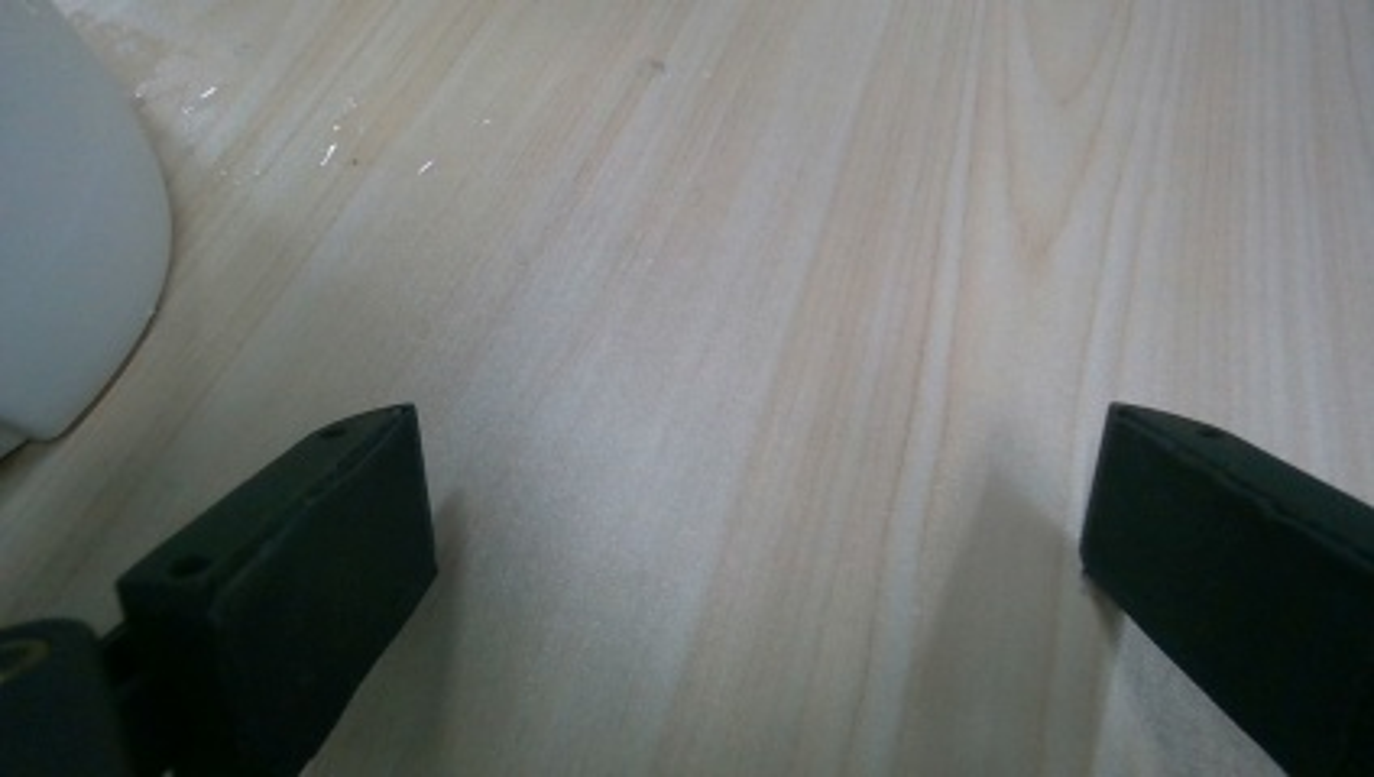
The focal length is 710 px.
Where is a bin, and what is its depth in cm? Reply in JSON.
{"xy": [66, 244], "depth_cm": 9.5}
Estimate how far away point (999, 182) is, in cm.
13.2
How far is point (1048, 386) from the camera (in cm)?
11.1
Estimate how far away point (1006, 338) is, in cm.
11.5
